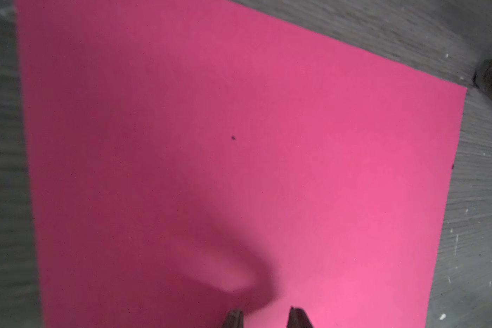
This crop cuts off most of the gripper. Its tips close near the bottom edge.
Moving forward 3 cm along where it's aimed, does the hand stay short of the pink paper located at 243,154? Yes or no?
no
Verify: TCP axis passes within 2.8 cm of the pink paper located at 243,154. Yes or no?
no
